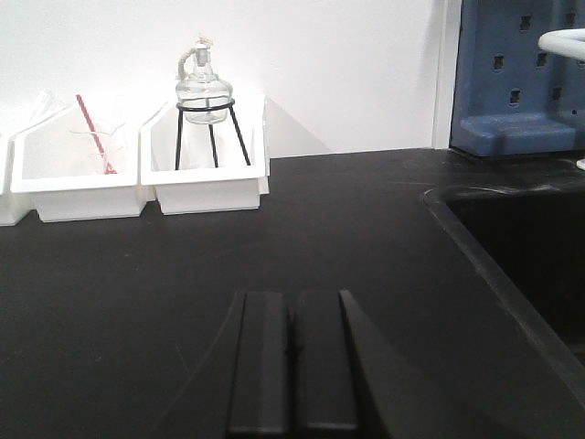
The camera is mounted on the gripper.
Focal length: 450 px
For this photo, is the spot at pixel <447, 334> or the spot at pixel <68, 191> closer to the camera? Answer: the spot at pixel <447, 334>
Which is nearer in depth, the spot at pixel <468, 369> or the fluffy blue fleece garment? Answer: can't see any fluffy blue fleece garment
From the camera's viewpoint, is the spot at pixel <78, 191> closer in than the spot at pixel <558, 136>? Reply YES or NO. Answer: YES
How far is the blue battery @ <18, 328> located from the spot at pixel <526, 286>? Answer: blue battery not visible
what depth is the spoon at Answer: spoon not found
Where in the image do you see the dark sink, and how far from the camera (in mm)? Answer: <512, 248>, 638 millimeters
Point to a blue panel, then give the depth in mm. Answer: <521, 74>, 746 millimeters
